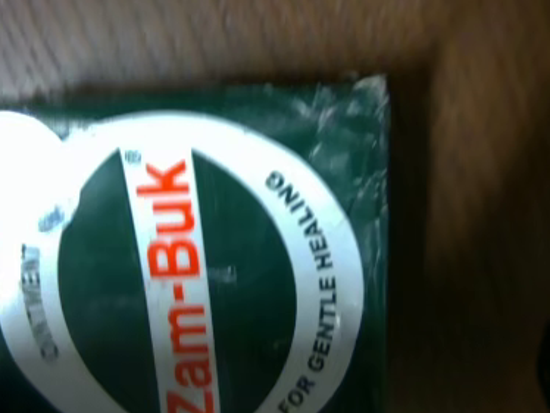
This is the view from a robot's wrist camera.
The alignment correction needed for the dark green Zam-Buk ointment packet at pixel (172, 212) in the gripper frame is 1.5 cm to the left and 4.1 cm up.
